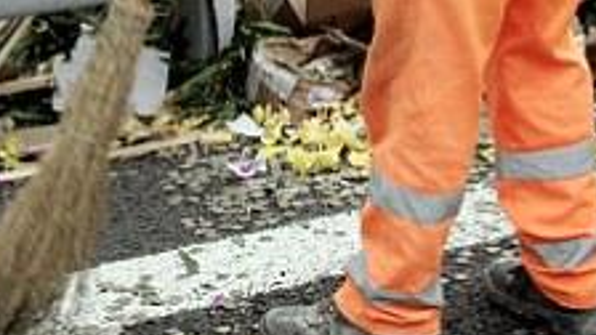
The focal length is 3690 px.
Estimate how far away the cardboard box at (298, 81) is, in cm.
852.7
